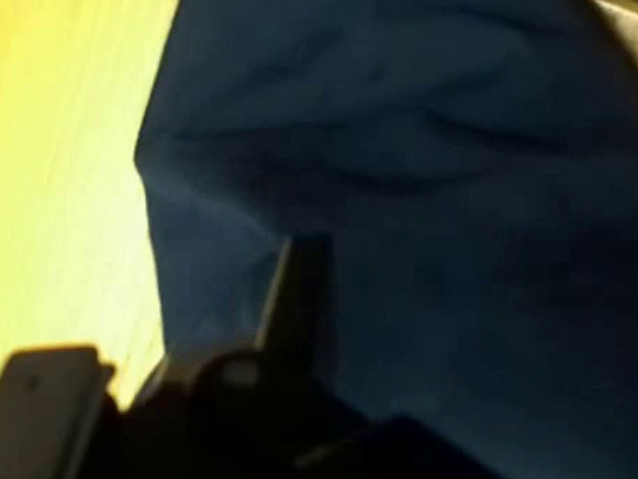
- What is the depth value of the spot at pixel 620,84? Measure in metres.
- 0.22 metres
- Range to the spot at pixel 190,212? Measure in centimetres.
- 24 centimetres
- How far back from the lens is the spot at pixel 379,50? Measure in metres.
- 0.23 metres
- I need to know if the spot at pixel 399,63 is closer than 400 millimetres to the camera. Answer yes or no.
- yes
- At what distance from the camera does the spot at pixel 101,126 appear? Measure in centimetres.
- 30 centimetres
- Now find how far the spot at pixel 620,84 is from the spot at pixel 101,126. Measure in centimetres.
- 15 centimetres
